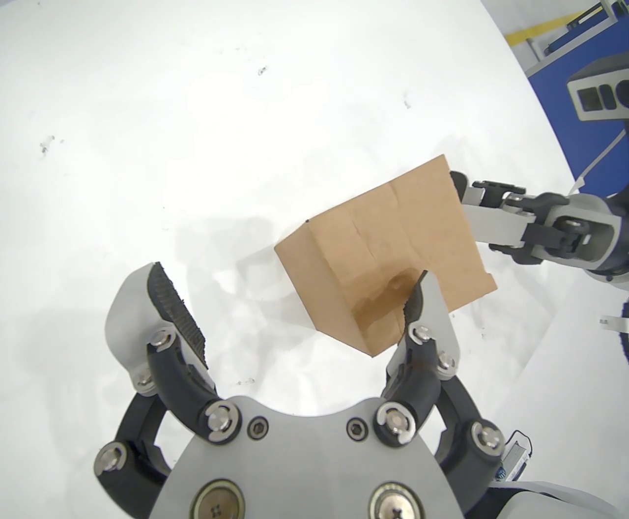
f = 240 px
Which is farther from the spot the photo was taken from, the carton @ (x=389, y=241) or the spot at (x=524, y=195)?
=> It's the spot at (x=524, y=195).
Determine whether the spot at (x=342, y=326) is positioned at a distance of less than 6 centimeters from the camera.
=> no
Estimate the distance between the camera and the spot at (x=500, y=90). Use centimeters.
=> The depth is 32.0 centimeters.
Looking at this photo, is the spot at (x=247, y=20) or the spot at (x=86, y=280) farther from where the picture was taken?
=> My answer is the spot at (x=247, y=20).
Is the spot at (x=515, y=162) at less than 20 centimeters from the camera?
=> no
